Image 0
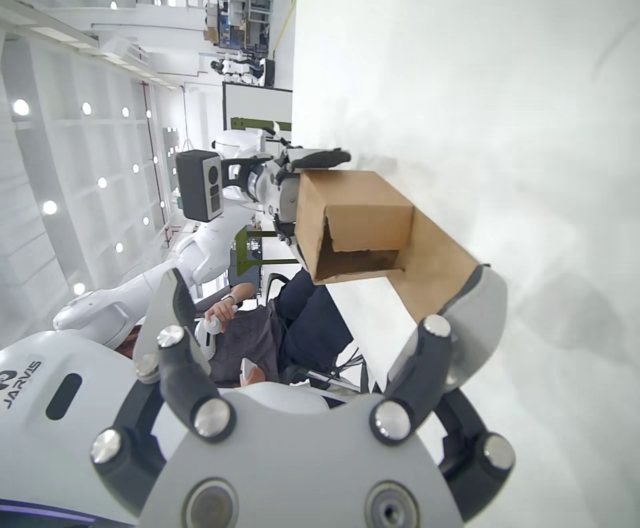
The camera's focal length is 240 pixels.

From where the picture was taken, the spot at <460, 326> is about seven centimetres away.
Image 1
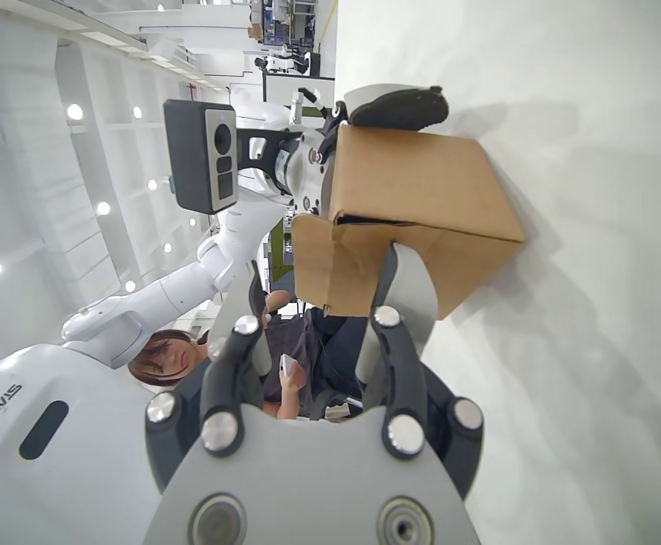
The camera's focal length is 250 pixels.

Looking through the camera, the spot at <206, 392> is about seven centimetres away.
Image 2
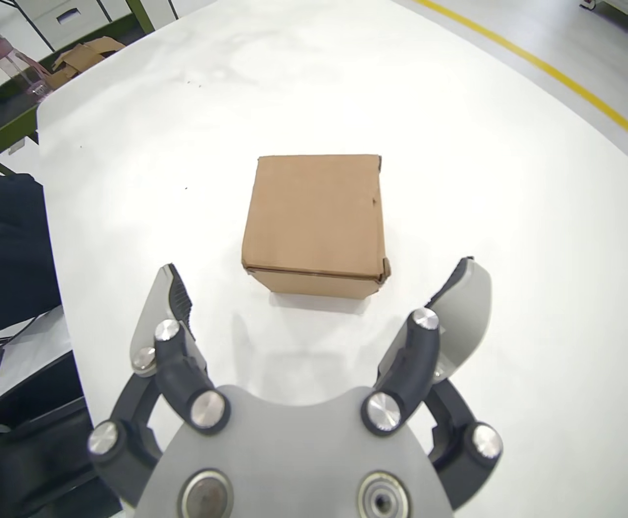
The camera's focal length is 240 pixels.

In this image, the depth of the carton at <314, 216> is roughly thirteen centimetres.
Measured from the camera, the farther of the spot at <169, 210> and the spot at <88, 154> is the spot at <88, 154>.
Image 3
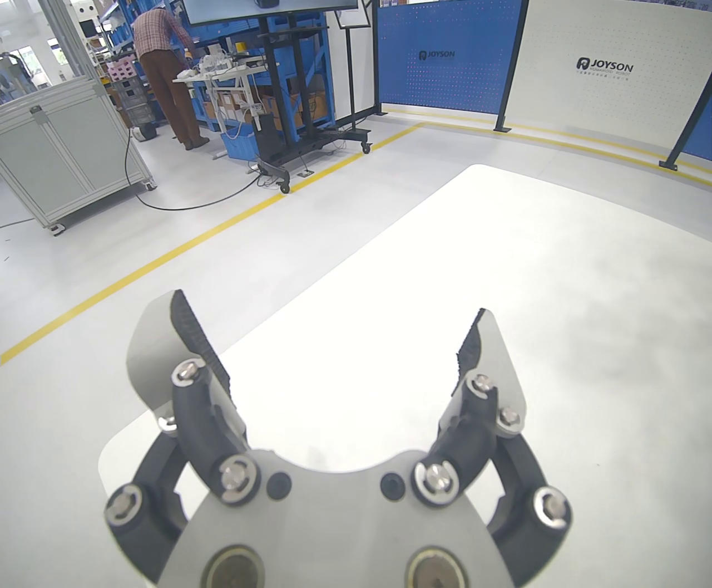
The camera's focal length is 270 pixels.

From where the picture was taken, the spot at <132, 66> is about three hundred seventy centimetres away.
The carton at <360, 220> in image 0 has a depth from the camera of nineteen centimetres.
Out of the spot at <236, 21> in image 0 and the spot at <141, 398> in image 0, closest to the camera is the spot at <141, 398> in image 0.
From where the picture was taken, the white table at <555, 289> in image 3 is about forty-two centimetres away.
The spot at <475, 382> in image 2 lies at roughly seventeen centimetres from the camera.
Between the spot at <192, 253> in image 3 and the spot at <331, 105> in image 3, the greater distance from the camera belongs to the spot at <331, 105> in image 3.
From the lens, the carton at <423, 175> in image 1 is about eleven centimetres away.
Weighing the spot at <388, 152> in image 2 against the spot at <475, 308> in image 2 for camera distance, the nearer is the spot at <475, 308> in image 2.
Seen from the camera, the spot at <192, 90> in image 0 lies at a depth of five hundred eighty-four centimetres.
